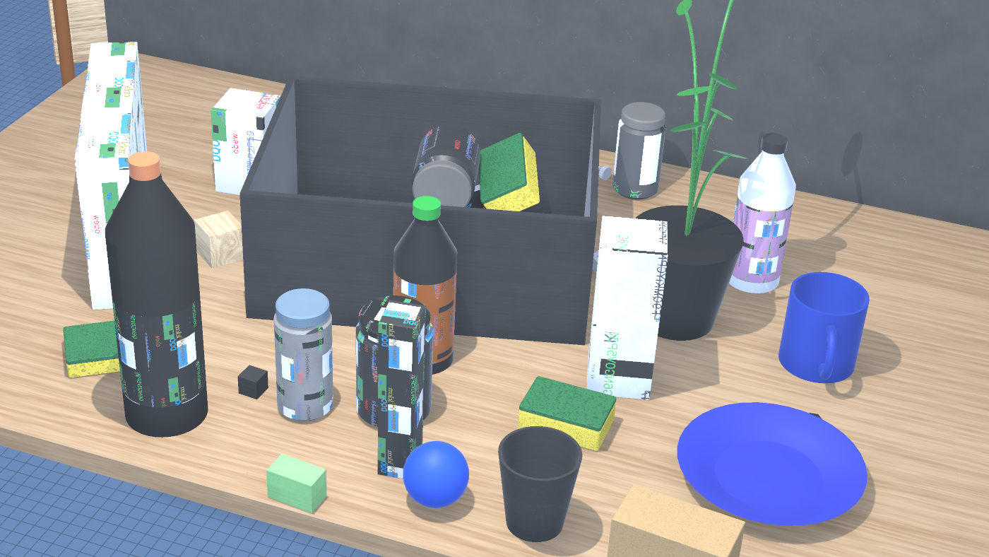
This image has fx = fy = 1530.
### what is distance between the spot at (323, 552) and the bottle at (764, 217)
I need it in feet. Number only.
4

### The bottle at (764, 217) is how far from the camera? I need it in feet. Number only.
6

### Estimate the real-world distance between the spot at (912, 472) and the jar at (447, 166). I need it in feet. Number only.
2

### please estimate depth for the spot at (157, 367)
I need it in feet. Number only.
5

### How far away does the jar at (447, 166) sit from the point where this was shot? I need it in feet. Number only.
6

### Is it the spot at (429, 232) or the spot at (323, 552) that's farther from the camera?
spot at (323, 552)

